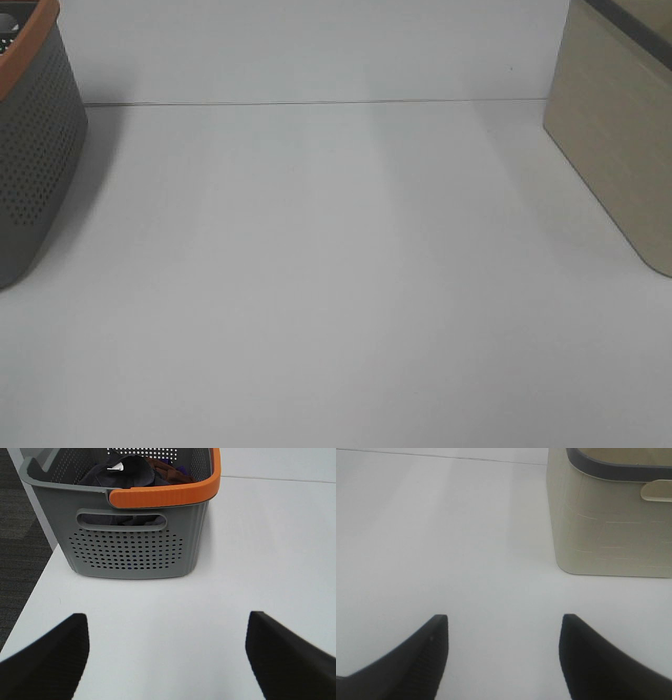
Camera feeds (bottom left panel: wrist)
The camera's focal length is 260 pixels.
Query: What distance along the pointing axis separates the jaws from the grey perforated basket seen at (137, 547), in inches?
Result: 10.7in
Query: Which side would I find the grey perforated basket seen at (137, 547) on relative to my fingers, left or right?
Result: left
